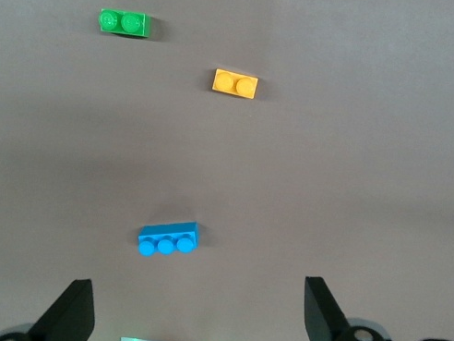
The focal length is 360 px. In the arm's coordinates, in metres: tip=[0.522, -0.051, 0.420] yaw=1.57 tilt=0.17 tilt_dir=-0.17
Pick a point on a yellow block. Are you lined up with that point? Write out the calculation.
Yellow block: at (235, 83)
Where the gripper would land: (224, 119)
Error right in the picture ≈ 0.019 m
Error up in the picture ≈ 0.059 m
Picture right, in the arm's axes = (cos(yaw), sin(yaw)) = (cos(1.57), sin(1.57)) = (0.001, 1.000)
Picture up, in the arm's axes = (-sin(yaw), cos(yaw)) = (-1.000, 0.001)
Move = error right * picture right + error up * picture up = 0.019 * (0.001, 1.000) + 0.059 * (-1.000, 0.001) = (-0.059, 0.019) m
Target = tip + move = (0.522, -0.051) + (-0.059, 0.019) = (0.463, -0.032) m
Distance to move = sqrt((-0.059)^2 + 0.019^2) = 0.062 m
Lined up (within 0.02 m)? 0.062 >= 0.02, so no
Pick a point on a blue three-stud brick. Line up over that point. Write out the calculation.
Blue three-stud brick: at (168, 239)
Where the gripper would land: (224, 119)
Error right in the picture ≈ -0.095 m
Error up in the picture ≈ -0.190 m
Picture right, in the arm's axes = (cos(yaw), sin(yaw)) = (cos(1.57), sin(1.57)) = (0.001, 1.000)
Picture up, in the arm's axes = (-sin(yaw), cos(yaw)) = (-1.000, 0.001)
Move = error right * picture right + error up * picture up = -0.095 * (0.001, 1.000) + (-0.190) * (-1.000, 0.001) = (0.190, -0.095) m
Target = tip + move = (0.522, -0.051) + (0.190, -0.095) = (0.712, -0.146) m
Distance to move = sqrt(0.190^2 + (-0.095)^2) = 0.212 m
Already lined up (within 0.02 m)? 0.212 >= 0.02, so no
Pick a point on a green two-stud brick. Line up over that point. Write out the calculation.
Green two-stud brick: at (125, 21)
Where the gripper would land: (224, 119)
Error right in the picture ≈ -0.134 m
Error up in the picture ≈ 0.149 m
Picture right, in the arm's axes = (cos(yaw), sin(yaw)) = (cos(1.57), sin(1.57)) = (0.001, 1.000)
Picture up, in the arm's axes = (-sin(yaw), cos(yaw)) = (-1.000, 0.001)
Move = error right * picture right + error up * picture up = -0.134 * (0.001, 1.000) + 0.149 * (-1.000, 0.001) = (-0.149, -0.134) m
Target = tip + move = (0.522, -0.051) + (-0.149, -0.134) = (0.373, -0.185) m
Distance to move = sqrt((-0.149)^2 + (-0.134)^2) = 0.200 m
Already lined up (within 0.02 m)? 0.200 >= 0.02, so no
